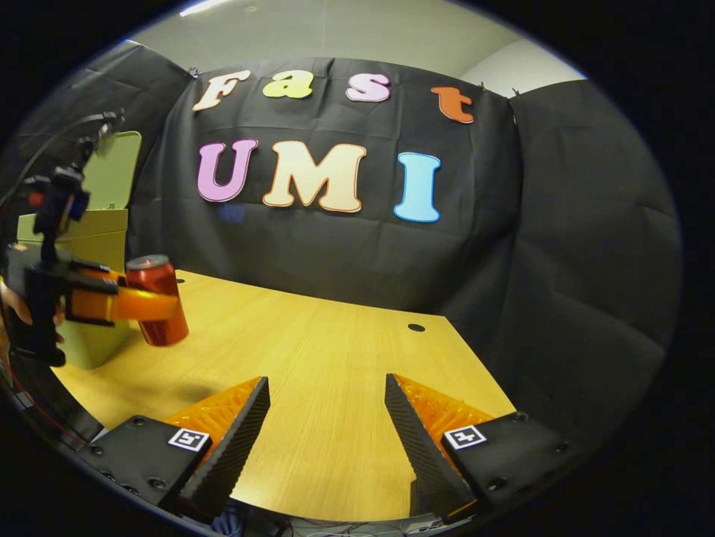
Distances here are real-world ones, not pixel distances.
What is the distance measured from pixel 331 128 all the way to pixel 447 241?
65.2 centimetres

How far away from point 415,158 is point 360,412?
35.33 inches

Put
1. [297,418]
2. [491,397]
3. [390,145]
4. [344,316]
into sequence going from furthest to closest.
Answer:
[390,145] > [344,316] > [491,397] > [297,418]

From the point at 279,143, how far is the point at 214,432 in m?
1.03

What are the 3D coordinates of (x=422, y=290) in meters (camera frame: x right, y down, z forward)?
(0.243, 0.086, 0.882)

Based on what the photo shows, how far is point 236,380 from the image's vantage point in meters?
0.31

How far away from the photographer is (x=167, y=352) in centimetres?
32.1

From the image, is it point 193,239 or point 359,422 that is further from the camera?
point 193,239

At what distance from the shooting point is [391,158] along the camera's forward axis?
32.40 inches

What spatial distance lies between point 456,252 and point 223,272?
3.005 feet

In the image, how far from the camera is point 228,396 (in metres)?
0.10

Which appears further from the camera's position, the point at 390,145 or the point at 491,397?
the point at 390,145

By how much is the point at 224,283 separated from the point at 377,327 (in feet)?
1.98

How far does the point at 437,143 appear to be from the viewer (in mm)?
808

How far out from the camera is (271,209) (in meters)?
0.86

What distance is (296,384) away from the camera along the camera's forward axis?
1.125ft

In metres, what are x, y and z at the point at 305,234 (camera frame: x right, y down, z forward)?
(-0.183, -0.143, 0.868)

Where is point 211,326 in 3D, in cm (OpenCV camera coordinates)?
(-33.0, 14.5, 47.5)

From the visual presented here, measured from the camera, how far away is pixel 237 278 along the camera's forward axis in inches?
35.49

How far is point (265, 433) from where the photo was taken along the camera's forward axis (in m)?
0.22

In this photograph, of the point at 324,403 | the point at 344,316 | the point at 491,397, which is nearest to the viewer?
the point at 324,403

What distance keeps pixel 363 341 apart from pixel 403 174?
2.166ft

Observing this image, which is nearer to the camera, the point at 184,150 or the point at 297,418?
the point at 297,418
